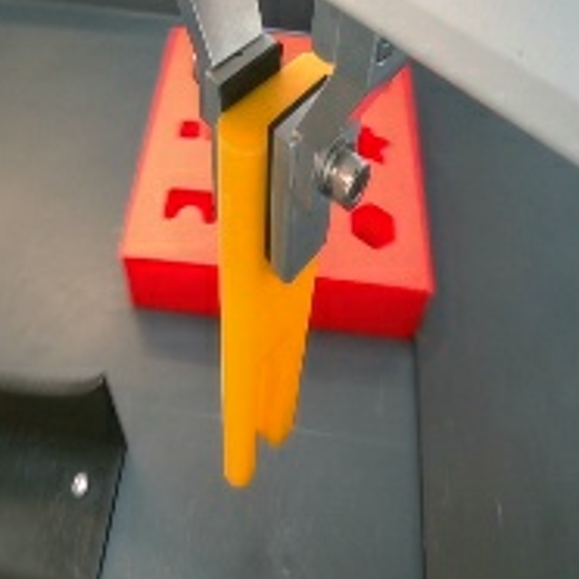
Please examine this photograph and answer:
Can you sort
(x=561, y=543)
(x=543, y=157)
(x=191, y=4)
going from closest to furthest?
(x=191, y=4), (x=561, y=543), (x=543, y=157)

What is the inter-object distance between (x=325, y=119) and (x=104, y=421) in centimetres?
24.3

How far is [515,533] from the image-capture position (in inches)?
11.11

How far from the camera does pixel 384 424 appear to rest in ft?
1.189

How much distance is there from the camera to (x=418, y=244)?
0.380 metres

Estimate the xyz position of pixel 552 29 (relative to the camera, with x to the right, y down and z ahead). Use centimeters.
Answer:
(3.3, -2.4, 6.5)

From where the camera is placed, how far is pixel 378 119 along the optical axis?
0.444m

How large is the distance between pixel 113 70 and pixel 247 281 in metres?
0.453

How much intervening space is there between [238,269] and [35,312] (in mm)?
296

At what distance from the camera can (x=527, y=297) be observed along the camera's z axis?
0.337m

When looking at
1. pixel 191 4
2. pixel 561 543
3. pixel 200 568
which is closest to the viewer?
pixel 191 4

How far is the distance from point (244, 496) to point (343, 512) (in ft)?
0.224

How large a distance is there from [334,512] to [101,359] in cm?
19.3

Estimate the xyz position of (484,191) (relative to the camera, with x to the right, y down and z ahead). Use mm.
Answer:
(153, -58, 400)

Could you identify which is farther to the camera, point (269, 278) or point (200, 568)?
point (200, 568)

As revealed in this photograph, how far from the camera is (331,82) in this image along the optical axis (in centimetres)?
11.2

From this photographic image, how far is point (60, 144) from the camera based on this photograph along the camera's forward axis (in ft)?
1.530

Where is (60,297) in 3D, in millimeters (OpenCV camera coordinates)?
(-189, 5, 385)

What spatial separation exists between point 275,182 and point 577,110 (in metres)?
0.074

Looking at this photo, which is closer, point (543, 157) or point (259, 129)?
point (259, 129)

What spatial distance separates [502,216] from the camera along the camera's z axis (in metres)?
0.378

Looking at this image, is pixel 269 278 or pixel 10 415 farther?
pixel 10 415

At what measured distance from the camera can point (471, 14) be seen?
7.0cm
